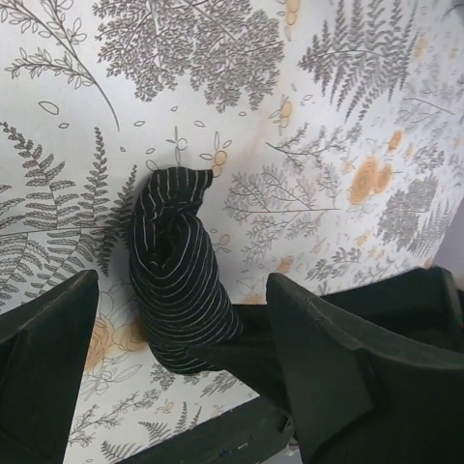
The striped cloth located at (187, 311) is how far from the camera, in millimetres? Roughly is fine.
Looks like 192 millimeters.
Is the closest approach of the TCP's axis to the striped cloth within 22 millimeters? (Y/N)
N
